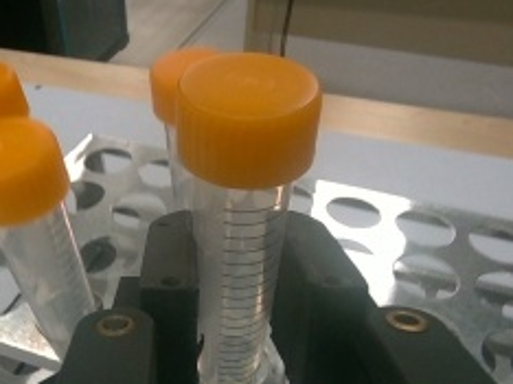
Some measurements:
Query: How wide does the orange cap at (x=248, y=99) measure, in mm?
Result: 18 millimeters
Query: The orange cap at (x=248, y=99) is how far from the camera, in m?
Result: 0.058 meters
